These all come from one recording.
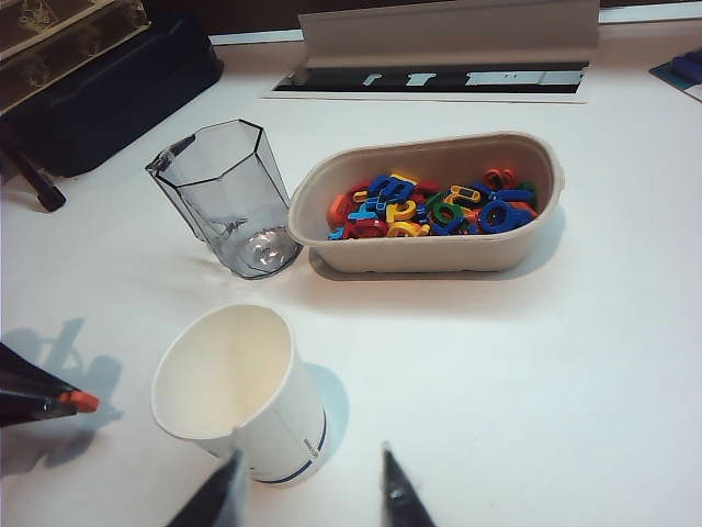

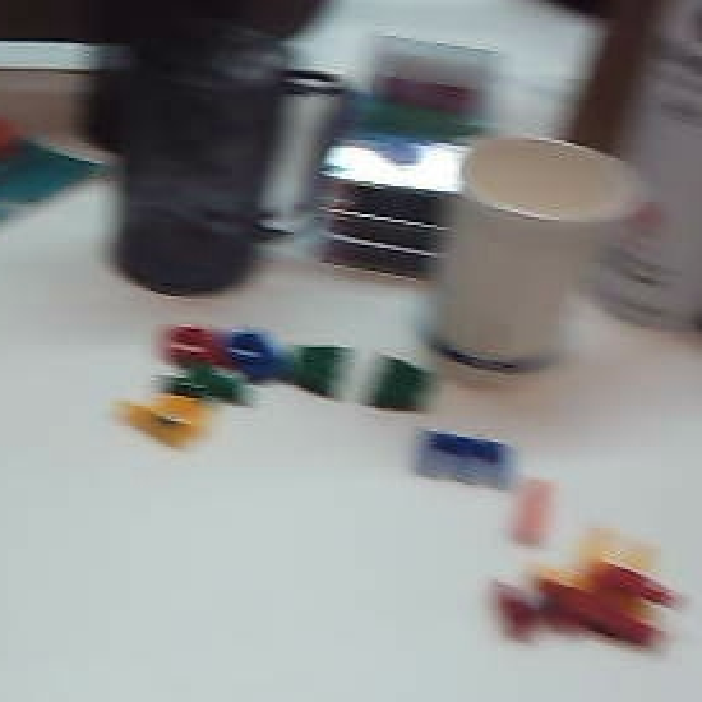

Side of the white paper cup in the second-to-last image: left.
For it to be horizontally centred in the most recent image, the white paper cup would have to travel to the left.
